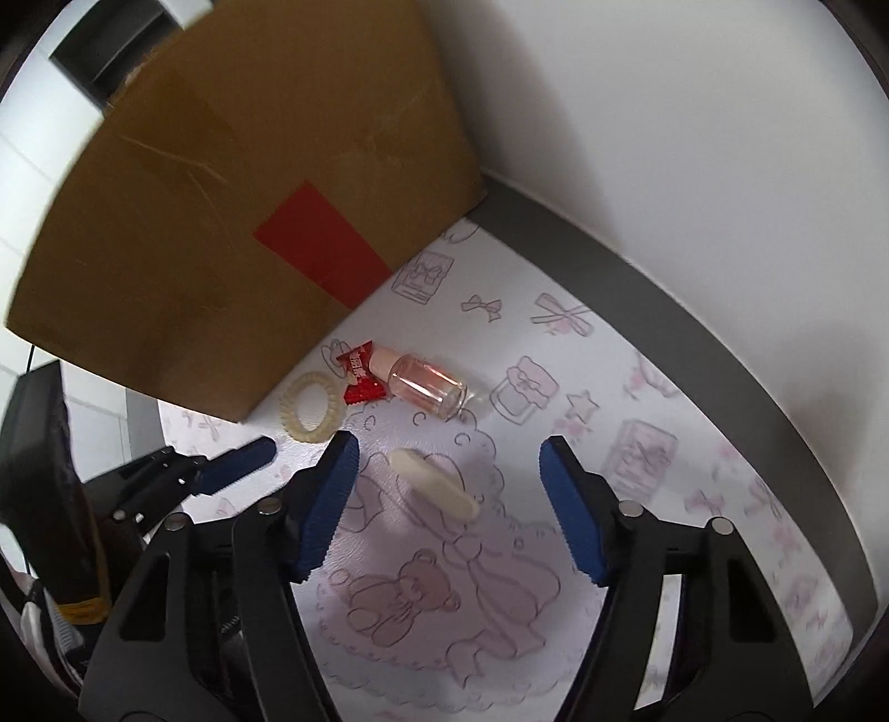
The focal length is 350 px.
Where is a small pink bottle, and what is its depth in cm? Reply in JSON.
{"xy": [418, 382], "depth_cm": 19.3}
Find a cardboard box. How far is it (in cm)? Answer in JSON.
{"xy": [282, 156], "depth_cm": 15.0}
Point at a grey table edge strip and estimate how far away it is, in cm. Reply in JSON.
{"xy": [643, 314], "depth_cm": 18.0}
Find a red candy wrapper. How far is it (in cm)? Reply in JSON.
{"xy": [365, 387], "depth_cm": 20.9}
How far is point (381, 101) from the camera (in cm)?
16.0
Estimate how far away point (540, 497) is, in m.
0.164
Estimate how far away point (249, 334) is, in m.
0.207
